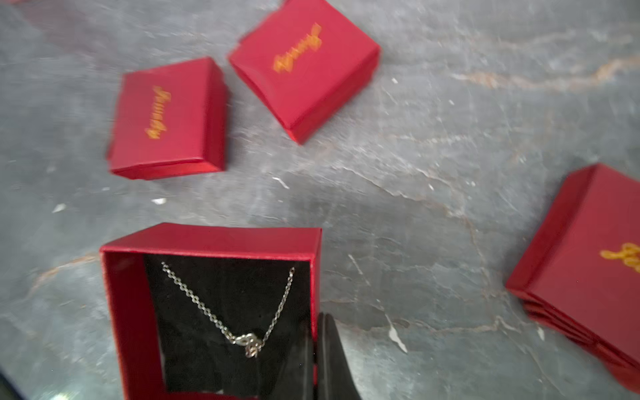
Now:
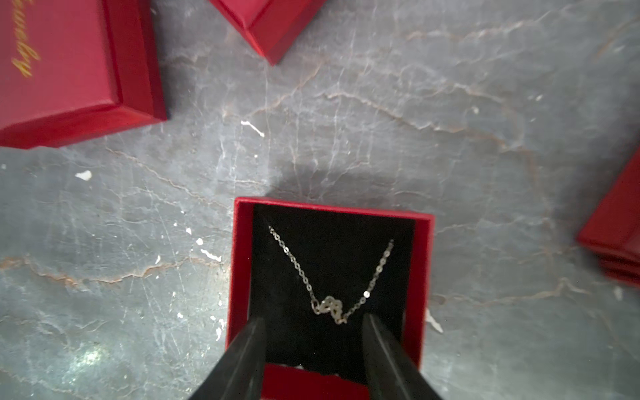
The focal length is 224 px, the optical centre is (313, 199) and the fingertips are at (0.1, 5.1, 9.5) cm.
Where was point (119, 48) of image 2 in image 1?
[209, 128]
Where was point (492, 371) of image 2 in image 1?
[446, 392]
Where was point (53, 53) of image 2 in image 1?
[174, 128]
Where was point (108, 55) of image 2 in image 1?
[204, 132]
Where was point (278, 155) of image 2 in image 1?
[296, 202]
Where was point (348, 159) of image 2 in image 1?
[343, 210]
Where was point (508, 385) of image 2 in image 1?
out of view
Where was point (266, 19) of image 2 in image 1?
[301, 125]
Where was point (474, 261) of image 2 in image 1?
[431, 295]
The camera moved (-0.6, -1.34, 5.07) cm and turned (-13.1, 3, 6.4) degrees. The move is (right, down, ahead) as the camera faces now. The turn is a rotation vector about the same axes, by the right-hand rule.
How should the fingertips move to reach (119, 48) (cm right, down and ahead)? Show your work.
Same point in image 1: (209, 128)
Lens distortion: small
Without the rotation = (209, 128) rotated by (13.1, -3, -6.4) degrees = (171, 78)
Disparity in x = 171 - 119 = 52 px
Pixels from centre = 171 - 313 = -142 px
Depth = (focal length × move right - pixels from centre × move ahead) / disparity = (224 × (-0.6) - (-142) × 5.07) / 52 = (-134.4 - (-719.94)) / 52 = 585.54 / 52 = 11.3 cm
Right of the camera ≈ -9.9 cm
Down from the camera ≈ -7.1 cm
From the fingertips = (right, down, depth) - fingertips = (-9.9, -7.1, 11.3) - (0.1, 5.1, 9.5) = (-10.0, -12.2, 1.8) cm
Between the fingers? no
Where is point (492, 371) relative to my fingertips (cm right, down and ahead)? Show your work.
Same point in image 1: (446, 392)
Lens distortion: small
Without the rotation = (446, 392) rotated by (13.1, -3, -6.4) degrees = (428, 301)
Disparity in y = 301 - 371 = -70 px
Pixels from centre = 301 - 199 = 102 px
Depth = (focal length × move down - pixels from centre × move ahead) / disparity = (224 × (-1.34) - 102 × 5.07) / (-70) = (-300.16 - 517.14) / (-70) = -817.3 / (-70) = 11.7 cm
Right of the camera ≈ 9.4 cm
Down from the camera ≈ 8.4 cm
From the fingertips = (right, down, depth) - fingertips = (9.4, 8.4, 11.7) - (0.1, 5.1, 9.5) = (9.3, 3.3, 2.2) cm
Between the fingers? no
